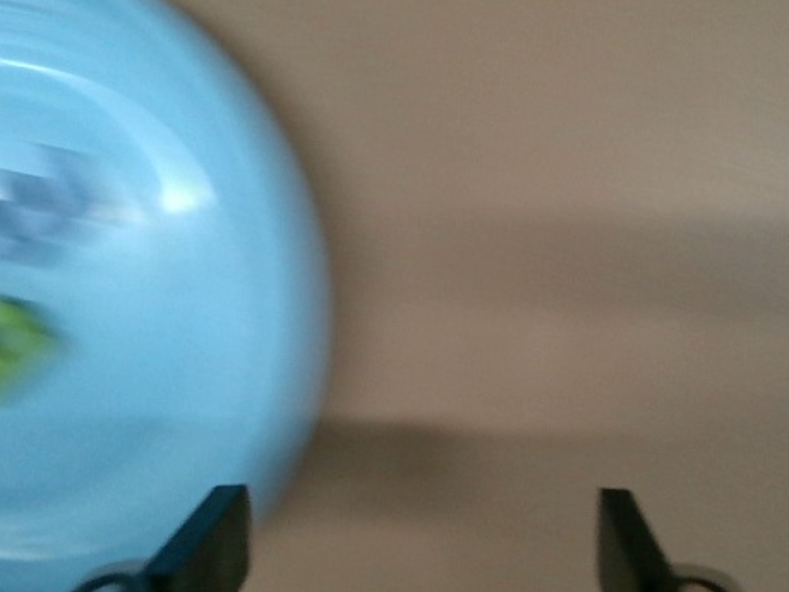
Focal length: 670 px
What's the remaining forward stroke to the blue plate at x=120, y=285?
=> 3.1 cm
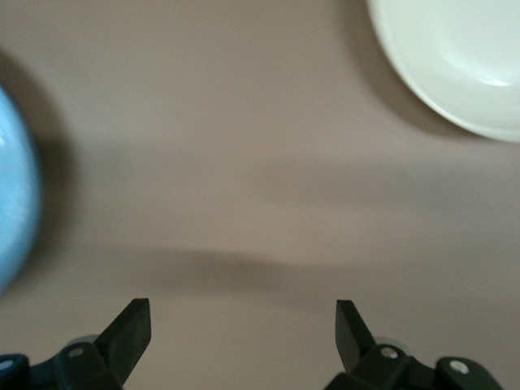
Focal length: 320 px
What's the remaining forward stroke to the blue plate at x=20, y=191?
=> 4.1 cm
